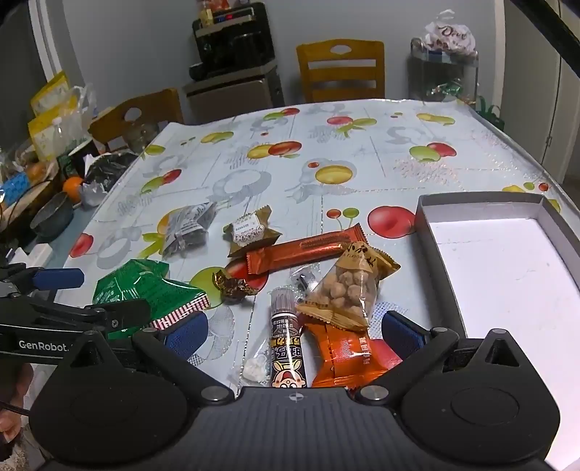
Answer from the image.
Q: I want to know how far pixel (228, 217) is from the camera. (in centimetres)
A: 35.1 cm
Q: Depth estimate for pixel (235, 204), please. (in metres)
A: 0.368 m
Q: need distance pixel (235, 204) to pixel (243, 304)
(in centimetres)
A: 16.8 cm
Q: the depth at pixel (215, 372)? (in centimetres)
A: 20.3 cm
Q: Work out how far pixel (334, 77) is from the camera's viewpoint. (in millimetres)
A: 1132 mm
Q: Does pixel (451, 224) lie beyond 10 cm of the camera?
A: Yes
